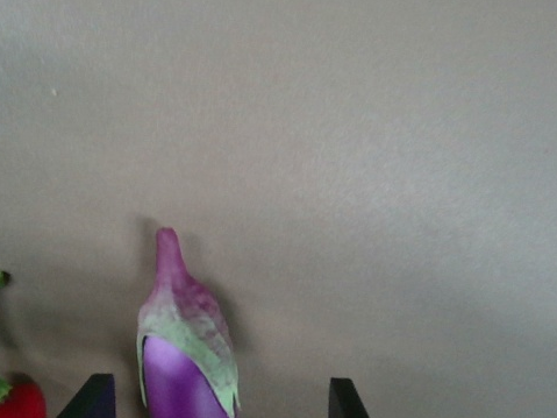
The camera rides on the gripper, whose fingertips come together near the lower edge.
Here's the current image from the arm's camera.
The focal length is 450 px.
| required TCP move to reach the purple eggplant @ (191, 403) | left: 11 millimeters, up: 4 millimeters, back: 3 millimeters |
